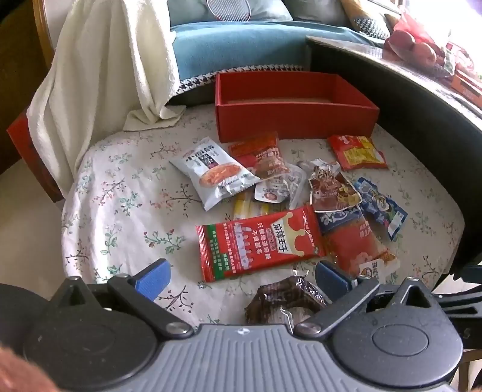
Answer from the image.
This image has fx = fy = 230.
Which direction in the image, down or up, should the blue cushion at (241, 48) be moved toward the white packet at (214, 172)? down
From the brown wrapped snack at (283, 301) to the empty red box at (295, 120): what is the 3D move in camera-relative left/right, up/down and forward/back? Answer in cm. 4.5 centimetres right; 22.7 centimetres up; 13.3 centimetres forward
On screen, relative to the brown wrapped snack at (283, 301), is the white towel at (105, 75) up or down? up
would the brown wrapped snack at (283, 301) travel farther from the camera or closer to it on its way to the blue cushion at (241, 48)? farther
To put the blue cushion at (241, 48) where the floral-cloth seat at (120, 196) is, should it go right or left in the photo? left
